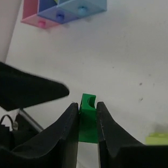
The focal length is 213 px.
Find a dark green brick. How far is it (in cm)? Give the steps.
Location: (87, 130)
Edges: (88, 94), (88, 142)
Span in pixels = 142 - 94 = 48 px
Actual span ≈ 3.1 cm
Distance from the camera = focal length * actual span / span in pixels = 213 * 3.1 / 48 = 13.8 cm
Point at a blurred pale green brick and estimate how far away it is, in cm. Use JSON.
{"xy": [164, 137], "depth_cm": 30.7}
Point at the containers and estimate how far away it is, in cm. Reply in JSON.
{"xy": [84, 2], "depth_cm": 41.0}
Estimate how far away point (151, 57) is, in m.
0.362
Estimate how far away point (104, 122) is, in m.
0.103
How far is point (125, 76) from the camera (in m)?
0.395
